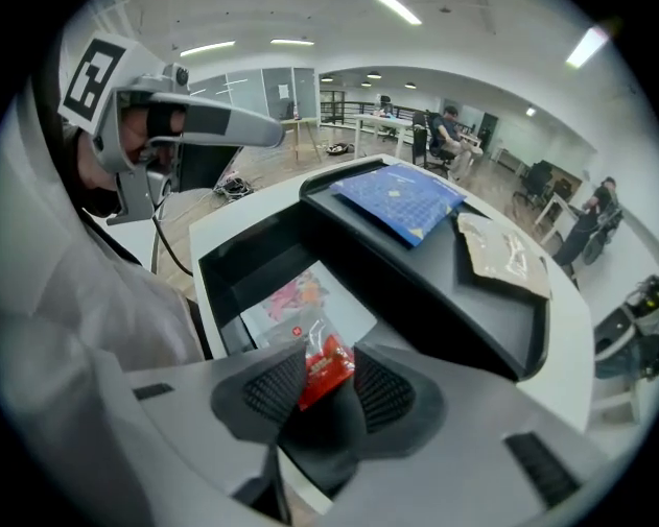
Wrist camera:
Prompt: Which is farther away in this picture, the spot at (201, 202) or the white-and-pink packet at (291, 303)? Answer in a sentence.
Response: Between the spot at (201, 202) and the white-and-pink packet at (291, 303), the greater distance from the camera belongs to the spot at (201, 202).

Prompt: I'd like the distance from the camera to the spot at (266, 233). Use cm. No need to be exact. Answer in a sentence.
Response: The spot at (266, 233) is at a depth of 15 centimeters.

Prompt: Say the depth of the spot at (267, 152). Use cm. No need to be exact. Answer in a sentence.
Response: From the lens, the spot at (267, 152) is about 291 centimeters away.

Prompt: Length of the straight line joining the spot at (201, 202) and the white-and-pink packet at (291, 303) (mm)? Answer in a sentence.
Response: The spot at (201, 202) and the white-and-pink packet at (291, 303) are 2607 millimeters apart.

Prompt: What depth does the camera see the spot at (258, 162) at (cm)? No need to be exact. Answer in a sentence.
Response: Along the camera's viewing axis, the spot at (258, 162) is 256 centimeters out.

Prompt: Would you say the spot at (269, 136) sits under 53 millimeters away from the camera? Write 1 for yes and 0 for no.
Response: 0

